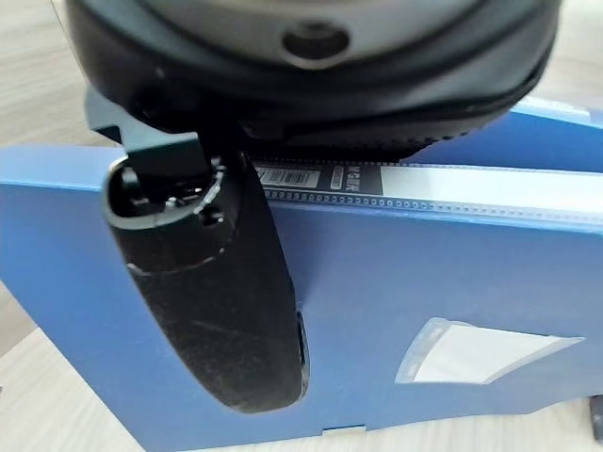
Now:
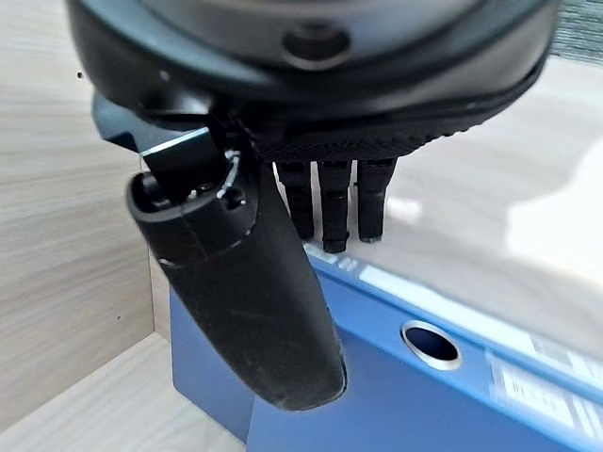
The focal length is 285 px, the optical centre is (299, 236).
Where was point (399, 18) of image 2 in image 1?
on the gripper
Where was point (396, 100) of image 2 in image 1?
on the gripper
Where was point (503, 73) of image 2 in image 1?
on the gripper
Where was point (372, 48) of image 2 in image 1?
on the gripper
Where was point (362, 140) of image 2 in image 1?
on the gripper
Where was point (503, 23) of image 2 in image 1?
on the gripper
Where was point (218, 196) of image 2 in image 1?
moved
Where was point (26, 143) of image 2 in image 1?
out of view
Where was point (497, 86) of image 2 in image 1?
on the gripper
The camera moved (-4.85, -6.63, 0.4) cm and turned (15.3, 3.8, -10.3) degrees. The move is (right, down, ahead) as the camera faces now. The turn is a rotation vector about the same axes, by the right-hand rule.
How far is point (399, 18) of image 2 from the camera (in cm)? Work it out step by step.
Match in image 1: it moves with the camera, so can't triangulate
Estimated depth ~ 4.2 cm
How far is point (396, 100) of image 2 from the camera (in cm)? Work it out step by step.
Match in image 1: it moves with the camera, so can't triangulate
Estimated depth ~ 5.2 cm
